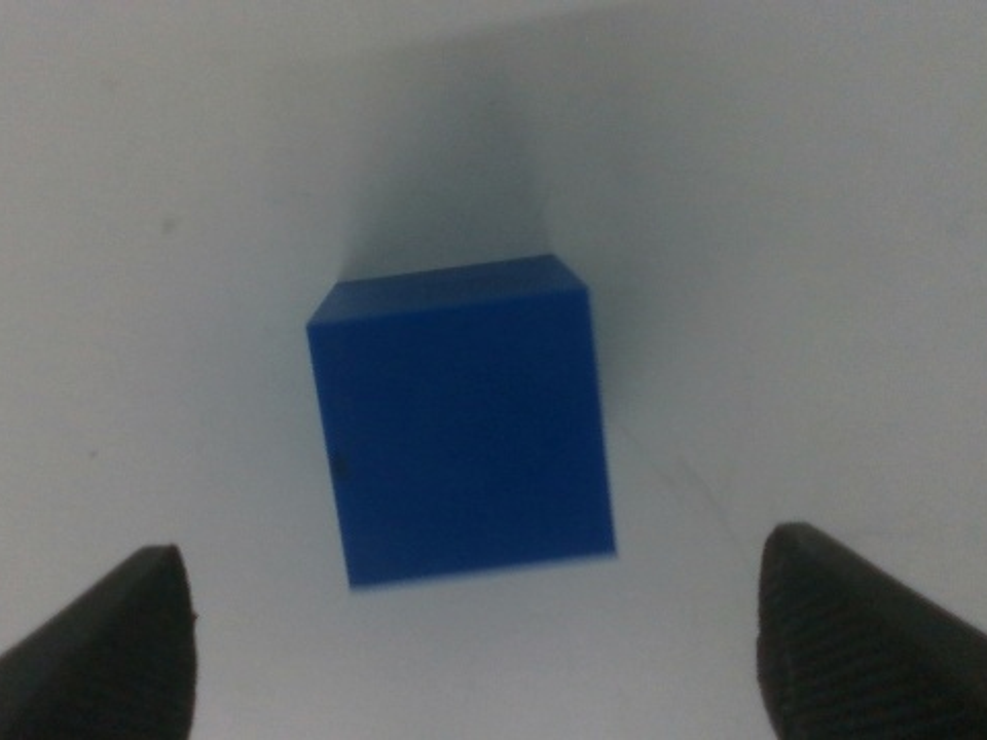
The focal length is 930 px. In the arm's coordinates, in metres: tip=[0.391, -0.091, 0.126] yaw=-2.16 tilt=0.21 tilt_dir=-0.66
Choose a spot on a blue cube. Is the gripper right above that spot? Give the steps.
Blue cube: at (459, 422)
Where the gripper would land: (479, 488)
Error right in the image ≈ -0.003 m
Error up in the image ≈ 0.012 m
Image right, in the arm's axes = (cos(yaw), sin(yaw)) = (cos(-2.16), sin(-2.16)) = (-0.556, -0.831)
Image up, in the arm's axes = (-sin(yaw), cos(yaw)) = (0.831, -0.556)
Move = error right × image right + error up × image up = -0.003 × (-0.556, -0.831) + 0.012 × (0.831, -0.556) = (0.012, -0.004) m
Target = tip + move = (0.391, -0.091) + (0.012, -0.004) = (0.403, -0.095) m
Distance to move = √(0.012² + (-0.004)²) = 0.013 m
Lined up (within 0.02 m)? 0.013 < 0.02, so yes
